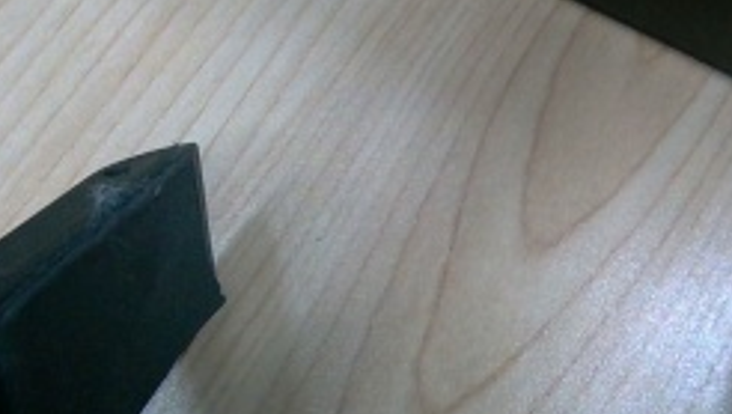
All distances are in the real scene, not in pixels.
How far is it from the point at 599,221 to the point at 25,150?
93 millimetres

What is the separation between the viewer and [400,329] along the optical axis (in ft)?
0.311

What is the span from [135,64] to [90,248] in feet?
0.197

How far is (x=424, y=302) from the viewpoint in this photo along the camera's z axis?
0.313 ft

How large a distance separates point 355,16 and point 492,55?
26 mm

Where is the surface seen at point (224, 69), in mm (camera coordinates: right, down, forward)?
(-24, -24, 114)

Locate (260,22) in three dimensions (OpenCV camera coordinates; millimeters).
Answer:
(-18, -33, 116)

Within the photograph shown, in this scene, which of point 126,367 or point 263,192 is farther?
point 263,192

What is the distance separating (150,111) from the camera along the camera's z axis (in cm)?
11.3

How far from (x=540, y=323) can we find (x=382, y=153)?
36 millimetres

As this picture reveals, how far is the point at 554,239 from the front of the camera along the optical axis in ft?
0.314

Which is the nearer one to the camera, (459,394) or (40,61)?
(459,394)

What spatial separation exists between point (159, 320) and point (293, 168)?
36 mm

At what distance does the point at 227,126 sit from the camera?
0.110 meters

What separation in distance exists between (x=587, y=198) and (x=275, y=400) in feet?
0.178

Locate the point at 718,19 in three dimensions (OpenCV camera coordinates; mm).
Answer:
(54, -28, 90)

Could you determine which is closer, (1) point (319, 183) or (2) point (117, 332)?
(2) point (117, 332)

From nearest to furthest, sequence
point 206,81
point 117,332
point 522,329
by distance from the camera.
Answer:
1. point 117,332
2. point 522,329
3. point 206,81

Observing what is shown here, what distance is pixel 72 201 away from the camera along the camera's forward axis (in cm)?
7.3

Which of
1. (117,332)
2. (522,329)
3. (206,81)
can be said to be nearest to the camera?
(117,332)

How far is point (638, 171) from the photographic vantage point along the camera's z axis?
0.098 meters

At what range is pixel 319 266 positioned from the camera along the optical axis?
100 mm

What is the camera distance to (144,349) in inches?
2.96
